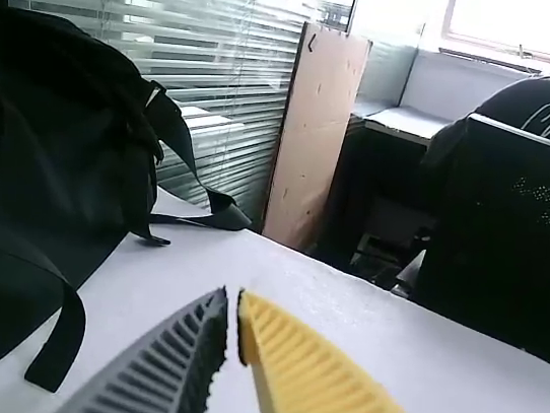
<question>Camera-to-spot at pixel (485, 134) range?</question>
<answer>0.530 metres.</answer>
<question>Between the spot at pixel (280, 210) and the spot at pixel (410, 50), which is nearer the lens?</question>
<answer>The spot at pixel (280, 210).</answer>
<question>Is the camera closer to the spot at pixel (139, 23) than to the spot at pixel (22, 258)?</question>
<answer>No.</answer>
<question>What distance separates the spot at pixel (310, 27) from the camera?</question>
<answer>0.957 metres.</answer>
<question>From the spot at pixel (310, 27), how far is the spot at pixel (280, 210)?</question>
<answer>0.438 metres.</answer>
